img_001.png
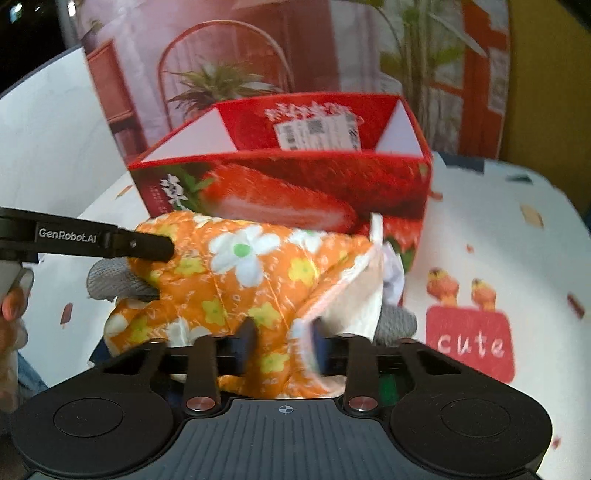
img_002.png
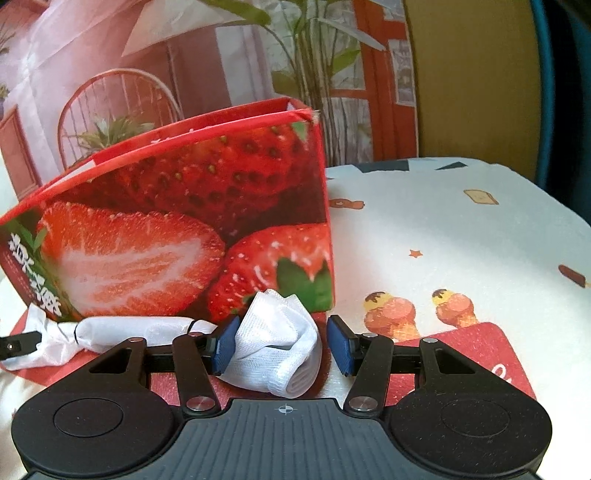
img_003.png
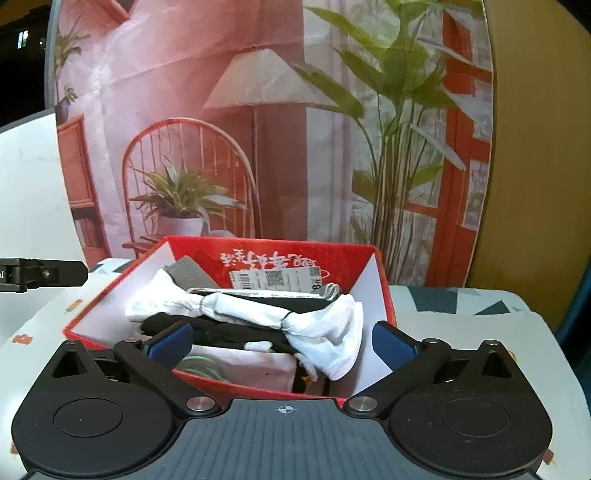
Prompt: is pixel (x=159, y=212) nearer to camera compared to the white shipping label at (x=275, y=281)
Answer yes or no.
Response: no

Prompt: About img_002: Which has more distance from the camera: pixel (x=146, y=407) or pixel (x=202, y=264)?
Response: pixel (x=202, y=264)

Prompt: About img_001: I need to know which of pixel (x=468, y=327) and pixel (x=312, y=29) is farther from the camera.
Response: pixel (x=312, y=29)

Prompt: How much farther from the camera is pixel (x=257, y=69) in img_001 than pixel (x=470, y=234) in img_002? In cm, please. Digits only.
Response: 34.3

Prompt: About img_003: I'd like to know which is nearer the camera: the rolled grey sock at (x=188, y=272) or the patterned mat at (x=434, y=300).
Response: rolled grey sock

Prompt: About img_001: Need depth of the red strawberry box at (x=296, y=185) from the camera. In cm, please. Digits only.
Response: 22.7

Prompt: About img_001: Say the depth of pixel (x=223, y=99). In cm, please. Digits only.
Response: 65.8

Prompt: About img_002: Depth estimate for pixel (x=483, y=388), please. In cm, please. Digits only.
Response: 5.2

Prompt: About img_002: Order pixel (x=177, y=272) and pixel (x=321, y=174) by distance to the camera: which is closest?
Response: pixel (x=321, y=174)

